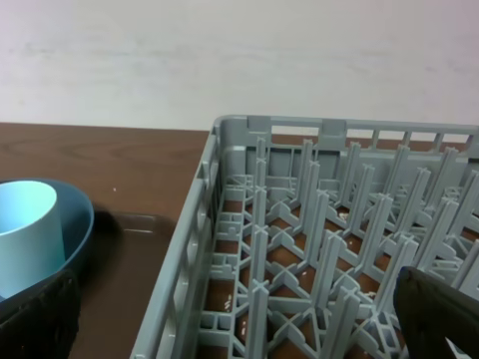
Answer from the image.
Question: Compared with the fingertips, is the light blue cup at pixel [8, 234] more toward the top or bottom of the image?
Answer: top

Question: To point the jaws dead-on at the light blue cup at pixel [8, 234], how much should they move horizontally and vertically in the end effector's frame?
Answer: 15.5cm to the left, 5.8cm down

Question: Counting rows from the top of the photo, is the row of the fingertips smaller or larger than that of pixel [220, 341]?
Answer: smaller

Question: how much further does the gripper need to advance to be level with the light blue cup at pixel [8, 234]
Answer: 11.5cm

